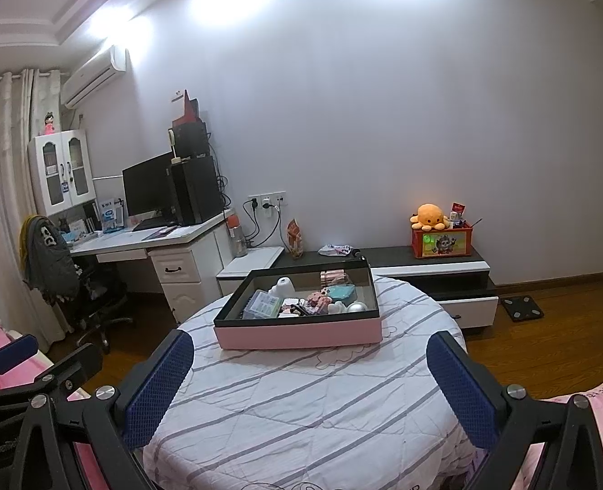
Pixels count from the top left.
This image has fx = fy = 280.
Is the distance from the camera to the spot at (116, 150) greater than the distance to the spot at (358, 105)? Return a boolean.
true
I want the one farther from the camera, the spot at (454, 454) or the spot at (156, 136).
spot at (156, 136)
How far would I have to move to get from the spot at (369, 285) to the spot at (156, 136) in a straight line? Measure in feet.
6.2
